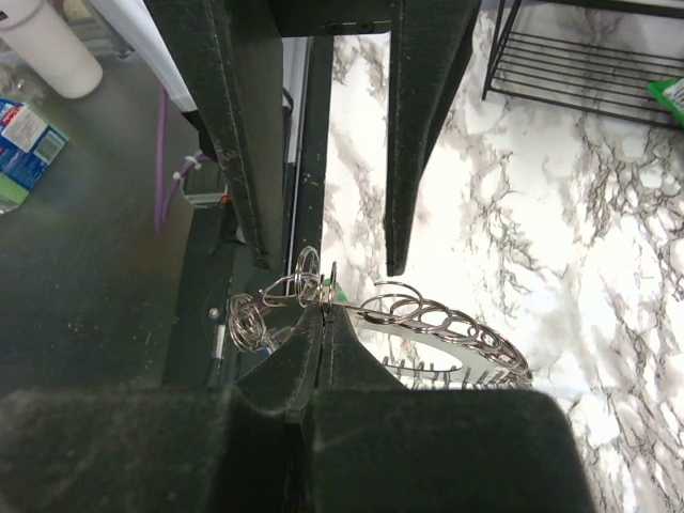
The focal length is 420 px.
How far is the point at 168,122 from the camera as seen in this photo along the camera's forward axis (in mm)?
588

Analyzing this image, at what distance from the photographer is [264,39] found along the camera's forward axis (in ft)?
0.37

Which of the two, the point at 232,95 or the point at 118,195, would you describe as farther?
the point at 118,195

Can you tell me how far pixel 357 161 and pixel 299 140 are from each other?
0.09m

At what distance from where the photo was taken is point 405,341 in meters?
0.42

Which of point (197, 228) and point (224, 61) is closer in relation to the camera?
point (224, 61)

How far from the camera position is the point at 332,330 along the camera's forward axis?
11.6 centimetres

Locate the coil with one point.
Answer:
(449, 322)

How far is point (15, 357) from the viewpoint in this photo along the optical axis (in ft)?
1.56

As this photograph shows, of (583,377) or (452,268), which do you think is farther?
(452,268)

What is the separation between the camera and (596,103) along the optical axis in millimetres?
492

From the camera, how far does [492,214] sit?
0.46m

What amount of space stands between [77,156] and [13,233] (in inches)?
5.22

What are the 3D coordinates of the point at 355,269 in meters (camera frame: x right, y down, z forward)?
(0.011, 0.012, 0.459)

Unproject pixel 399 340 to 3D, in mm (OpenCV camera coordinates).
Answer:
(54, 82, 420)

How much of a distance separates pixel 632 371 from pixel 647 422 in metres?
0.04

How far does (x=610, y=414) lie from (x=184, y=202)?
51.1 cm

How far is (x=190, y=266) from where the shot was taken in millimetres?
489
